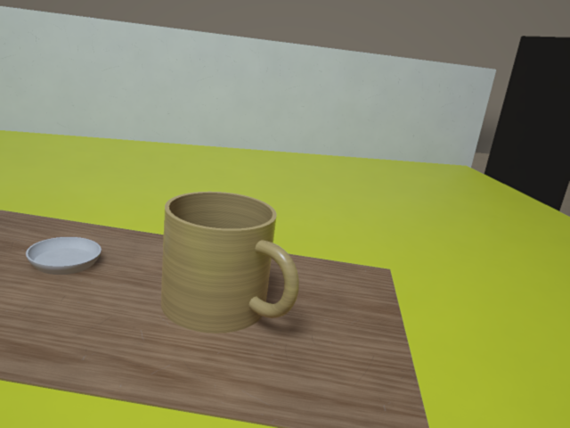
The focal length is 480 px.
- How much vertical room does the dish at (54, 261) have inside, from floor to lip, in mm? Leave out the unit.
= 9
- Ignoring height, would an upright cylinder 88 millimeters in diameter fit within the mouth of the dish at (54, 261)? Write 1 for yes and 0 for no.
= 0
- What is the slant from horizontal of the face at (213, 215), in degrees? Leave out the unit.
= 90
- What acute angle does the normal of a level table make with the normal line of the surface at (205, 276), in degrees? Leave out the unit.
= 90
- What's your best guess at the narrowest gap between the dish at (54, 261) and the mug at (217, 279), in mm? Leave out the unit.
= 72
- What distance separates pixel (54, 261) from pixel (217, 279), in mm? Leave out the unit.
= 171
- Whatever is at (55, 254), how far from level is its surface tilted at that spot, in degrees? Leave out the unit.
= 1
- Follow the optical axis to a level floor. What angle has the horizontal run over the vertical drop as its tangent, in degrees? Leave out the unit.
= 70
